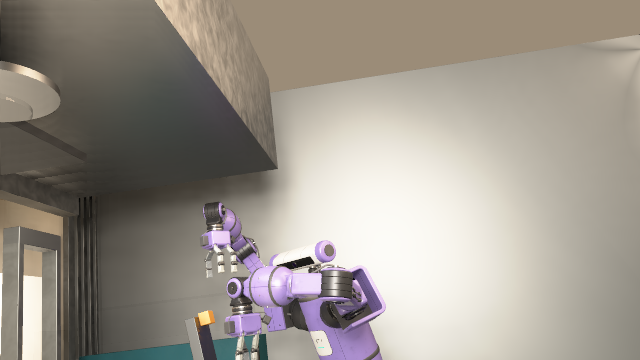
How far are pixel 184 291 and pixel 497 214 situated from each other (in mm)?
1924

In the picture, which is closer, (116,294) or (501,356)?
(501,356)

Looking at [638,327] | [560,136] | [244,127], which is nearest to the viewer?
[244,127]

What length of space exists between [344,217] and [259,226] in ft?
1.72

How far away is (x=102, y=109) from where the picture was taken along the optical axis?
5.629 ft

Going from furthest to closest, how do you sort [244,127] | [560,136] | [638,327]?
[560,136], [638,327], [244,127]

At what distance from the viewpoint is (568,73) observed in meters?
3.38

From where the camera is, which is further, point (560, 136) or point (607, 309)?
point (560, 136)

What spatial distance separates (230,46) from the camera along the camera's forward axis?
6.304 feet

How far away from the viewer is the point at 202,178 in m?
2.61

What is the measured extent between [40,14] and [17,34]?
4.31 inches

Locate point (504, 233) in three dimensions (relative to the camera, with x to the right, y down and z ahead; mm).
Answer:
(1074, 311, 3204)

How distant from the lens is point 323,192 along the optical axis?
3380 millimetres

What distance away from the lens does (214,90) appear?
5.507 feet

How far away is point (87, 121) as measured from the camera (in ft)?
5.88

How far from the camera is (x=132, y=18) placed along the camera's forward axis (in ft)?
4.12

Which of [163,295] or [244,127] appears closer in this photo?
[244,127]

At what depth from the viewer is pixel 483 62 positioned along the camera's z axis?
136.27 inches

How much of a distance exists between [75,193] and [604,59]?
122.41 inches

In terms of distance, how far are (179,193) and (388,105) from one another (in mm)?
1432

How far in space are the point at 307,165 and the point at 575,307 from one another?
174.0 centimetres

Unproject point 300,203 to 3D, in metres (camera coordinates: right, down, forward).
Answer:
(-0.120, 0.144, 3.380)

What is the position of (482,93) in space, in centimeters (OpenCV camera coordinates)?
(100.8, -53.7, 341.5)
